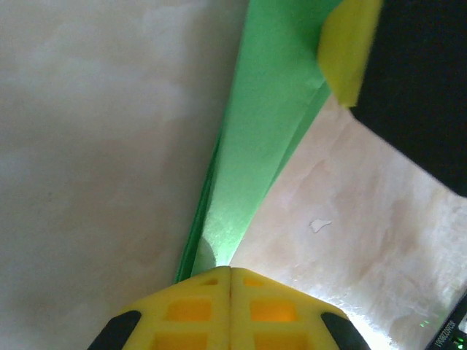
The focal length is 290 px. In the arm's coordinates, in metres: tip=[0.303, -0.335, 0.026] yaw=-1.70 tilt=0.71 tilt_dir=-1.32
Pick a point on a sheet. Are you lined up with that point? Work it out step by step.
Sheet: pixel (263, 146)
Where the gripper would land if lowered vertically: (217, 272)
Offset right in the image ≈ 0.017 m
Offset up in the image ≈ 0.043 m
Image right, in the arm's axes = (cos(yaw), sin(yaw)) = (cos(-1.70), sin(-1.70)) = (-0.129, -0.992)
Image up, in the arm's axes = (-sin(yaw), cos(yaw)) = (0.992, -0.129)
Move = offset right × image right + offset up × image up = 0.017 × (-0.129, -0.992) + 0.043 × (0.992, -0.129) = (0.040, -0.022) m
Target = tip + move = (0.303, -0.335) + (0.040, -0.022) = (0.343, -0.357) m
Length of the move = √(0.040² + (-0.022)²) = 0.046 m
Lined up (within 0.02 m)? 0.046 ≥ 0.02, so no
